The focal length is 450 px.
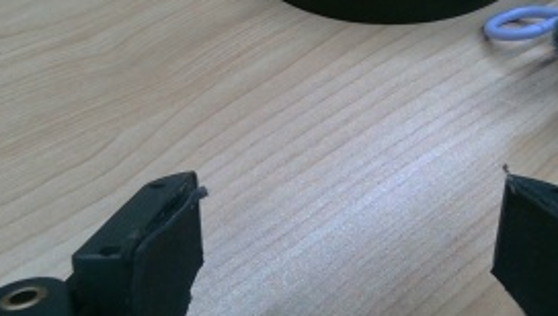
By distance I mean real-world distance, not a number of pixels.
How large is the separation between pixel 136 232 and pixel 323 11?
0.489ft

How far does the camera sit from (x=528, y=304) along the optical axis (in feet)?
0.267

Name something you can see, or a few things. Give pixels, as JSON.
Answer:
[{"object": "lilac ring", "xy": [522, 23]}]

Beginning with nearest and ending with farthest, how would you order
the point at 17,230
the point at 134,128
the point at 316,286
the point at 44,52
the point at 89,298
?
the point at 89,298 < the point at 316,286 < the point at 17,230 < the point at 134,128 < the point at 44,52

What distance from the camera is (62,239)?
0.466 ft

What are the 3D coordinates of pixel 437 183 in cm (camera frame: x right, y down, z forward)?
(5.1, 0.8, 14.0)

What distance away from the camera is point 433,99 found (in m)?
0.161

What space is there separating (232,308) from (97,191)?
0.210 feet

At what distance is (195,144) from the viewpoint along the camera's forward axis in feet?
0.524

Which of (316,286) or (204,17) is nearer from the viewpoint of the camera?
(316,286)

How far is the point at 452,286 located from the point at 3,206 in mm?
145

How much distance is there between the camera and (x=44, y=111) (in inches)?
6.99

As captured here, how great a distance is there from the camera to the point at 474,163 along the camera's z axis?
14.3cm

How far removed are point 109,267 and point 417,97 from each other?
0.128 metres

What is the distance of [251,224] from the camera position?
0.138 metres

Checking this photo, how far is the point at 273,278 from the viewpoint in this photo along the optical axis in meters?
0.127

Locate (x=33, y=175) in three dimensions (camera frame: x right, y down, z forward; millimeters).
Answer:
(-85, 6, 159)

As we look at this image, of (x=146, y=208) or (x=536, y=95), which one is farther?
(x=536, y=95)
